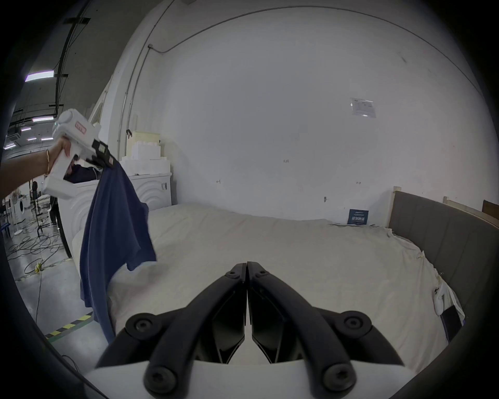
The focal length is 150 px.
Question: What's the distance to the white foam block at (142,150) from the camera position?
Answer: 116.4 centimetres.

